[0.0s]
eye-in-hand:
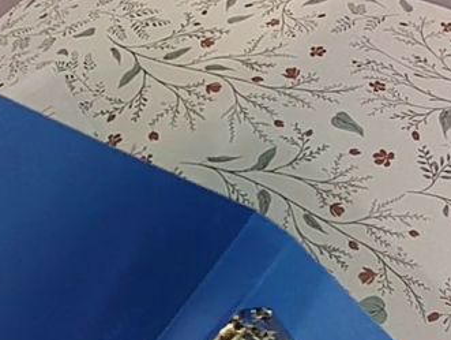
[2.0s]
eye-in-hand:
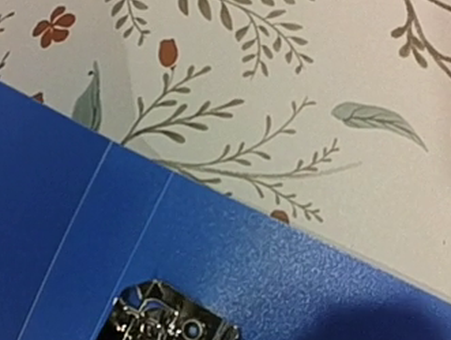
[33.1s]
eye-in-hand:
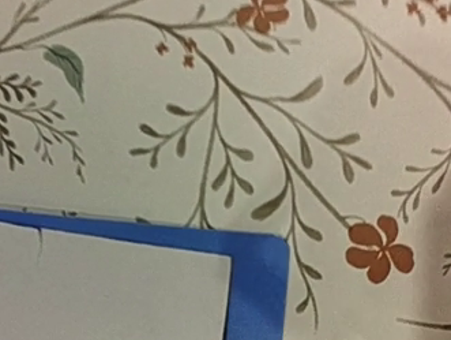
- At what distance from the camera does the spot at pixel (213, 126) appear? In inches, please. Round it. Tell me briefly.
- Somewhere near 5 inches.
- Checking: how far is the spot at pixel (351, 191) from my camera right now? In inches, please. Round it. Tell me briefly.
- Around 5 inches.
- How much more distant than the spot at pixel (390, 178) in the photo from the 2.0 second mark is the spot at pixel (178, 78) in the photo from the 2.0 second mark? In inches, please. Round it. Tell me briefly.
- By about 1 inch.
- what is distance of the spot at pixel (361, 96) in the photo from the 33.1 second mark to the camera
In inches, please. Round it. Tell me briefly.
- Looks like 5 inches.
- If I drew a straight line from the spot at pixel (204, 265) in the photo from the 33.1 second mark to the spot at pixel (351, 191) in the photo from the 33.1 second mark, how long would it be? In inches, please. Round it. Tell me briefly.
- Best guess: 2 inches.
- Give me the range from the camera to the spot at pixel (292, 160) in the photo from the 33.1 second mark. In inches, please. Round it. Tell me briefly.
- I'd say 5 inches.
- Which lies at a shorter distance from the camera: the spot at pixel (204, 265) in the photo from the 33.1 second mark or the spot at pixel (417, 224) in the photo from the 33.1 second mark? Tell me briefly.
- The spot at pixel (417, 224) in the photo from the 33.1 second mark sits closer.
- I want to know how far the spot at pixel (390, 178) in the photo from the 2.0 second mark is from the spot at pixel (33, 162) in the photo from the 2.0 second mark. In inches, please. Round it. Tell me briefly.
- They're about 4 inches apart.
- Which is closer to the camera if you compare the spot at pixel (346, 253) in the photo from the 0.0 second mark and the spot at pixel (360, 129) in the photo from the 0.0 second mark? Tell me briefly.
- The spot at pixel (346, 253) in the photo from the 0.0 second mark is closer.
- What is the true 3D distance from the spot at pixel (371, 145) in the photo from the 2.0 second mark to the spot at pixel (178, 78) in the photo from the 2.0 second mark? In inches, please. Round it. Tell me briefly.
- Roughly 2 inches.
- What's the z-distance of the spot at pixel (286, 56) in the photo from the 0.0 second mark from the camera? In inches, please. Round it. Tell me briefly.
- I'd estimate 17 inches.
